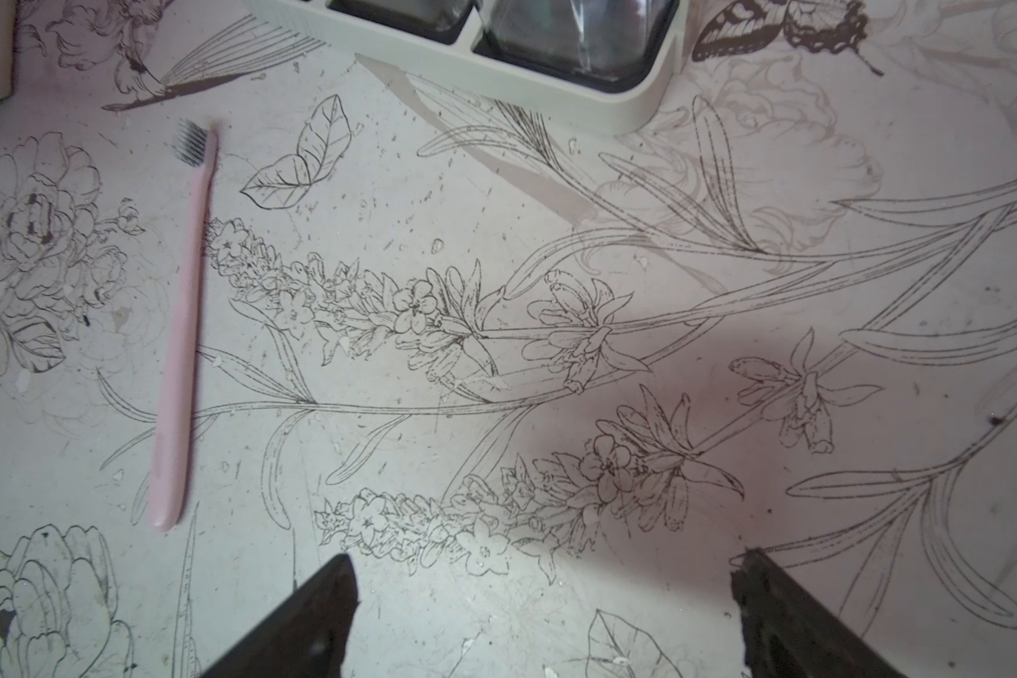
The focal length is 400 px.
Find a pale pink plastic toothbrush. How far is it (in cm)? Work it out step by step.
Location: (196, 142)
Edges: (161, 530), (198, 126)
Apparent size = √((198 - 161)² + (530 - 126)²) = 406 px
True size ≈ 18.1 cm
Distance = focal length · true size / apparent size = 400 · 18.1 / 406 = 17.8 cm
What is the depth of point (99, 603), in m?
0.19
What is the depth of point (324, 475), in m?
0.17
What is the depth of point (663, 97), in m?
0.16
